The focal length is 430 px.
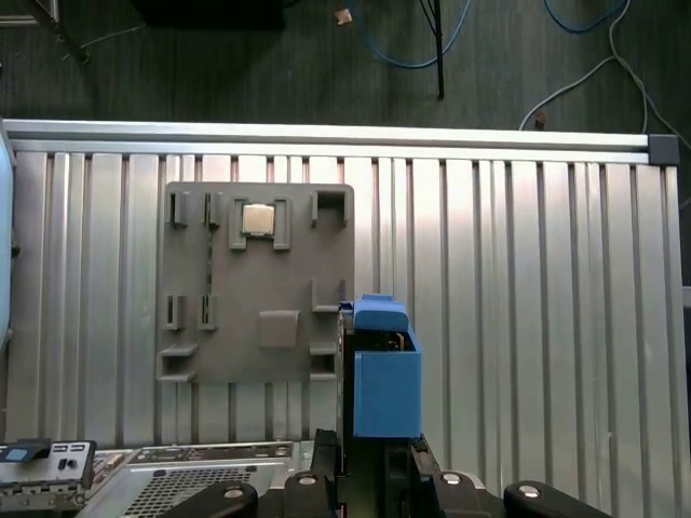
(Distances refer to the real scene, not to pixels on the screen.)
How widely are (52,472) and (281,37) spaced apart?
1288mm

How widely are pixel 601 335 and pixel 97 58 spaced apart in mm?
1467

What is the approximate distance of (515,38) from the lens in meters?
1.356

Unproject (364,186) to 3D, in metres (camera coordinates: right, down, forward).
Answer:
(0.021, -0.088, 0.486)

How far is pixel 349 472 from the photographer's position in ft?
0.427

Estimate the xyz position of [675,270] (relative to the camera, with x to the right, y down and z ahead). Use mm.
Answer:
(398, 8, 510)

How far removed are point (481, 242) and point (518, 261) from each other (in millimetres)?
50

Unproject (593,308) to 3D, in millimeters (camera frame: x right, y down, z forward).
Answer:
(292, 52, 499)

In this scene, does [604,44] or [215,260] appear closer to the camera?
[215,260]

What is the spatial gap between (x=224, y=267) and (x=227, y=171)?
4.21 inches

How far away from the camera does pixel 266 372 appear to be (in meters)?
0.459

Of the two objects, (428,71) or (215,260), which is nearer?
(215,260)

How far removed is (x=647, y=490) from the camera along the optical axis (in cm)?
49.4

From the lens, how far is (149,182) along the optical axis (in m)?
0.467

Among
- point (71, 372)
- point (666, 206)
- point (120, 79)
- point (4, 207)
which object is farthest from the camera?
point (120, 79)

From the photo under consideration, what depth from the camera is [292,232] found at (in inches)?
18.38

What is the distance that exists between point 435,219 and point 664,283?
0.954 feet

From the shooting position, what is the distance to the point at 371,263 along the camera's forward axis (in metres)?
0.483

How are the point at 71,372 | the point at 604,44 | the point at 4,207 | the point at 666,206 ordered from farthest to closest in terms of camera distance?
1. the point at 604,44
2. the point at 666,206
3. the point at 71,372
4. the point at 4,207

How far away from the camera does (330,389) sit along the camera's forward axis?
18.46 inches

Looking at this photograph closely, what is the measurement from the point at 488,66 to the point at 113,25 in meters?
1.153

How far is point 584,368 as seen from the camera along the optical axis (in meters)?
0.495

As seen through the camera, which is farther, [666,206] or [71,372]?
[666,206]
